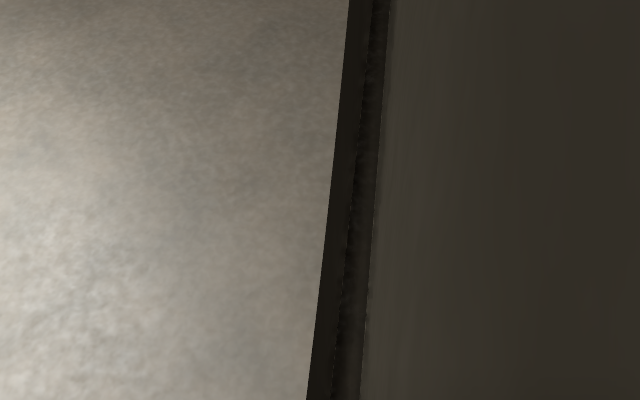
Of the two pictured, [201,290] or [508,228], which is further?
[201,290]

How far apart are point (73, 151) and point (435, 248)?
2.63 meters

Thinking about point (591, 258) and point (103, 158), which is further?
point (103, 158)

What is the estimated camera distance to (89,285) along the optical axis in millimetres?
2439

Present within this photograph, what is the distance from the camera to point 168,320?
234.9cm

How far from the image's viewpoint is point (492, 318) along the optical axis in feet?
1.40

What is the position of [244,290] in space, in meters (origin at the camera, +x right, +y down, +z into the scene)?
(-0.337, 0.404, 2.437)

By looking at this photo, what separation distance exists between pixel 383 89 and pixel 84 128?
1698 mm

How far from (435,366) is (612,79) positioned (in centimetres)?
45.5

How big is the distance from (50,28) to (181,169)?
4.990 ft

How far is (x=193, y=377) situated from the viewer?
2.21 metres

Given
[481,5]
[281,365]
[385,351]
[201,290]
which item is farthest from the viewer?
[201,290]

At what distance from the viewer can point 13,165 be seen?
283.1 centimetres

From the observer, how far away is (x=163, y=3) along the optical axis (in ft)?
12.02

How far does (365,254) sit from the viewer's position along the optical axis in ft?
8.38

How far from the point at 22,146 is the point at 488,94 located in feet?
9.72

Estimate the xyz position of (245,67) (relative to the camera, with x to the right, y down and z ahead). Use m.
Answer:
(-0.451, -0.802, 3.303)

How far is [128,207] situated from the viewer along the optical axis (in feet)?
8.82

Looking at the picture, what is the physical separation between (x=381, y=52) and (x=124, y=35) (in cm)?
162.8

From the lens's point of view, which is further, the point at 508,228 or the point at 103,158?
the point at 103,158

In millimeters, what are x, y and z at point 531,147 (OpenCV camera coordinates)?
(146, -36, 376)

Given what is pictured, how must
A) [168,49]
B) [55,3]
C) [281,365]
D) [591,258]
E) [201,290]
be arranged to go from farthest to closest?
[55,3] > [168,49] > [201,290] > [281,365] > [591,258]

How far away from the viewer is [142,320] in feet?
7.70
